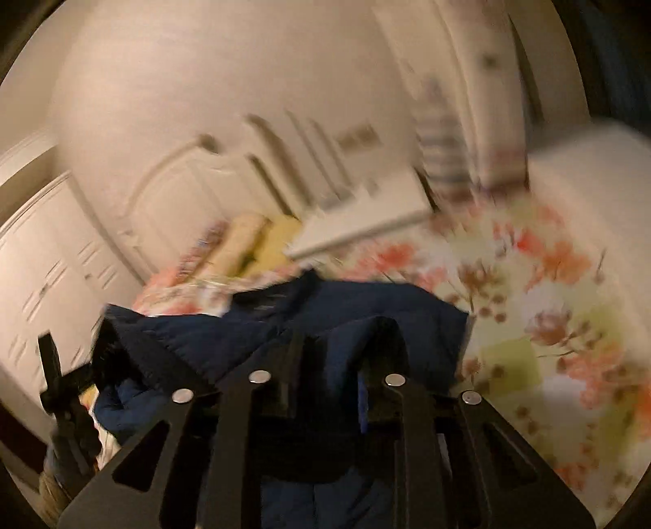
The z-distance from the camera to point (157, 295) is 69.9 centimetres.
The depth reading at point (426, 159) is 72.8 centimetres.
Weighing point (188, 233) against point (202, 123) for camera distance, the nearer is point (202, 123).
